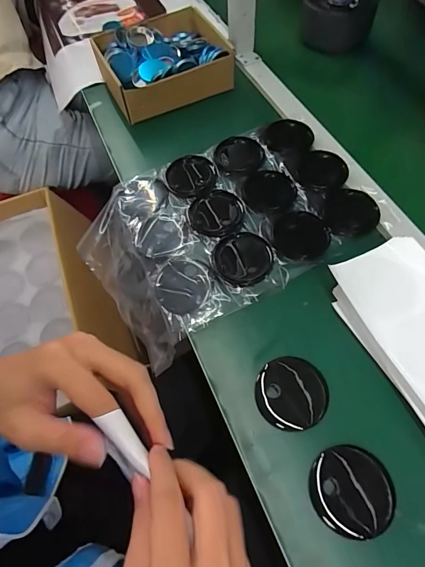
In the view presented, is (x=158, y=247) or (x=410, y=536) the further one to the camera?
(x=158, y=247)

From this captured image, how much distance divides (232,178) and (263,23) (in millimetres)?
640

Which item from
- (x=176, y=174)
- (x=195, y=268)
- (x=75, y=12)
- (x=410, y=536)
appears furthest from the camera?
(x=75, y=12)

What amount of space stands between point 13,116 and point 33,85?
9.4 cm

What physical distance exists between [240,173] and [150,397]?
391 mm

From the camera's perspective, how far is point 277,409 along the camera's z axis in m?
0.391

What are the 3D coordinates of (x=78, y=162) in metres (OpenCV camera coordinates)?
(-0.351, -0.317, 0.951)

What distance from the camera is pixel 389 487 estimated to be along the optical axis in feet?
1.154

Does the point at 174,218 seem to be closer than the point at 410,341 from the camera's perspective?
No

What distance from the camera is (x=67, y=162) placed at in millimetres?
943

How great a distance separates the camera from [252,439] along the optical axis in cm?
38.3

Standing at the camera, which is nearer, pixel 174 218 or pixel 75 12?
pixel 174 218

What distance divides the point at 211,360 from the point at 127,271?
188 mm

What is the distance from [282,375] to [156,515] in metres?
0.232

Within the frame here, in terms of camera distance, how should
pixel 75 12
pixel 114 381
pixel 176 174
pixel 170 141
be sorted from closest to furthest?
pixel 114 381, pixel 176 174, pixel 170 141, pixel 75 12

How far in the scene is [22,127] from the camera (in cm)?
85.4

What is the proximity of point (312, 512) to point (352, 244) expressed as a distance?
314mm

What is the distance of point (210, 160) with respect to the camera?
56.2 centimetres

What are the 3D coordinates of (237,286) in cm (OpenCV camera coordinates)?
(3.1, 0.4, 46.0)

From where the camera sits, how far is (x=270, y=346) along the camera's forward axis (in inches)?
16.82

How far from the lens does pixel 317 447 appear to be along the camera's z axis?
373 millimetres

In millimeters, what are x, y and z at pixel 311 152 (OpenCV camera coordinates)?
(153, -202, 560)

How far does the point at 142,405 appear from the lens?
25.9 cm
